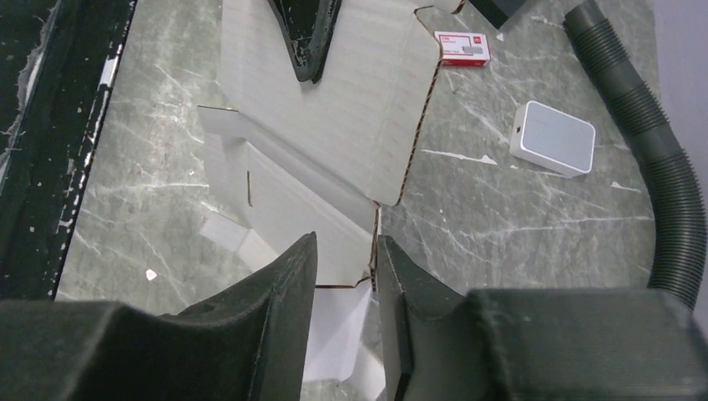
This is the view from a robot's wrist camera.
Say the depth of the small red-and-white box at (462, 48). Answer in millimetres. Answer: 449
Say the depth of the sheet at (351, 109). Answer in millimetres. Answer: 158
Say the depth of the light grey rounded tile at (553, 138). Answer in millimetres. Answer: 447
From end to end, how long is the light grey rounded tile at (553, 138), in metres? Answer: 0.109
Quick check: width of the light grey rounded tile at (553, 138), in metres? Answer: 0.074
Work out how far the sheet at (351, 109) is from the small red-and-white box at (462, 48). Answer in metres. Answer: 0.352
